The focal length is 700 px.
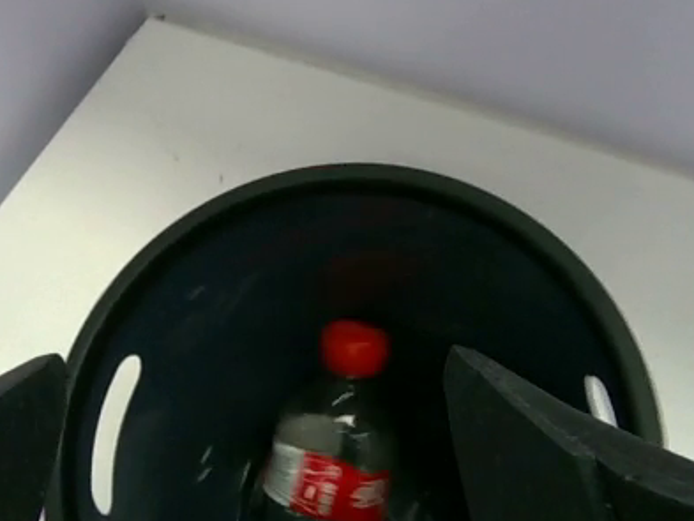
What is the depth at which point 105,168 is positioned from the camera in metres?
0.613

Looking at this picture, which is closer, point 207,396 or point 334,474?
point 207,396

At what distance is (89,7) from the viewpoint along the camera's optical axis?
0.667 meters

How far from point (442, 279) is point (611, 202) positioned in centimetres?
29.0

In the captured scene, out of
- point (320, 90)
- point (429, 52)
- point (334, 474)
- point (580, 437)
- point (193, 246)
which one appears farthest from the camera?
point (320, 90)

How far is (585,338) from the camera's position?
9.00 inches

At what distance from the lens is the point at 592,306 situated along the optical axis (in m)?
0.224

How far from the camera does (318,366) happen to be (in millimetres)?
352

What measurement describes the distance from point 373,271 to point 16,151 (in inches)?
19.36

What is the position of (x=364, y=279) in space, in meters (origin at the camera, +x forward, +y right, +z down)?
(0.303, 0.007, 0.008)

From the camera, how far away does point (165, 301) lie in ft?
0.887

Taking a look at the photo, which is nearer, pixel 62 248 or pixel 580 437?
pixel 580 437

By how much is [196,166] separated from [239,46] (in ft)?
0.466

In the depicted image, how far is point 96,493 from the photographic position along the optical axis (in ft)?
0.807

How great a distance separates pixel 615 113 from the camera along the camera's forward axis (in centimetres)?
52.6

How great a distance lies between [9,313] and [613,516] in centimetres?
56.7

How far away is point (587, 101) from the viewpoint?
20.84 inches

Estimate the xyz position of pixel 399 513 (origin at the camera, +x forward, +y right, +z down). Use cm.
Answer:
(40.4, 3.0, 14.6)

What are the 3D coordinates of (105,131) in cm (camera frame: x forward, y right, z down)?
(63.5, -22.6, -12.0)

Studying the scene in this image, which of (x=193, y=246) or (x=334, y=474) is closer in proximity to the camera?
(x=193, y=246)

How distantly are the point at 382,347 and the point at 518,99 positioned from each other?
310 millimetres

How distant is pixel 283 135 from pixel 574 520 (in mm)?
539

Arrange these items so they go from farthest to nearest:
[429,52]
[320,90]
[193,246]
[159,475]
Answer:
[320,90]
[429,52]
[159,475]
[193,246]
